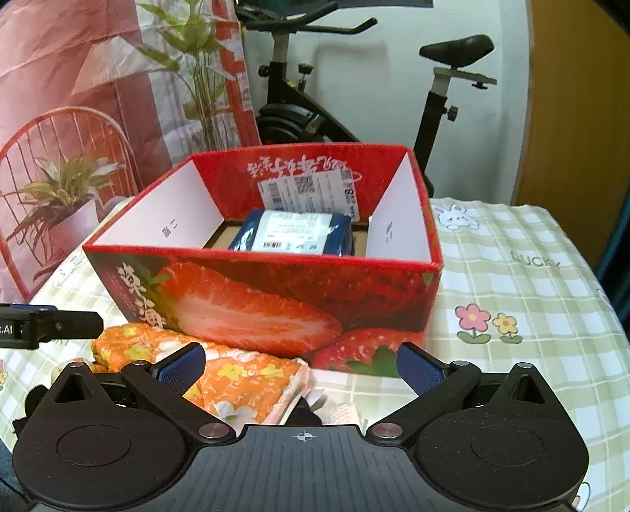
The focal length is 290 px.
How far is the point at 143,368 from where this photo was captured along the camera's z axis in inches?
3.27

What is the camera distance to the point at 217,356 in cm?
24.1

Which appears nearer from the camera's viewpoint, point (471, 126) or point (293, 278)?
point (293, 278)

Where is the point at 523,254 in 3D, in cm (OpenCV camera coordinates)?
(32.0, -3.1, 33.4)

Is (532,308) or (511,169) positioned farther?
(511,169)

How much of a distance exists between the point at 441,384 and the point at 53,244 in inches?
29.59

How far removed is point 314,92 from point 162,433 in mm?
1420

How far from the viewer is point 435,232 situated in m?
0.18

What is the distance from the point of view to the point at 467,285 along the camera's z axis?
0.31m

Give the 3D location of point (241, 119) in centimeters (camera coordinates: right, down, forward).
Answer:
(-20.9, -55.2, 92.1)

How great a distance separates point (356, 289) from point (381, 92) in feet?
3.92

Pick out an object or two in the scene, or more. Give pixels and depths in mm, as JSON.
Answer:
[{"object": "red printed backdrop", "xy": [79, 99], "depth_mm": 435}, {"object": "packet", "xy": [293, 236], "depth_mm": 354}, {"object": "box", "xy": [276, 303], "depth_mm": 203}]

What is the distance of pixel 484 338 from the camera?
0.25 meters

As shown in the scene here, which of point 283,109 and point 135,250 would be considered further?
point 283,109

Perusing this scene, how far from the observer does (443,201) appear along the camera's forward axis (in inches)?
18.66

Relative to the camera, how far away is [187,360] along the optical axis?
108 mm

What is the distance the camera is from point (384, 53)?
0.91 metres

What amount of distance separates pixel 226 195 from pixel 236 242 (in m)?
0.09
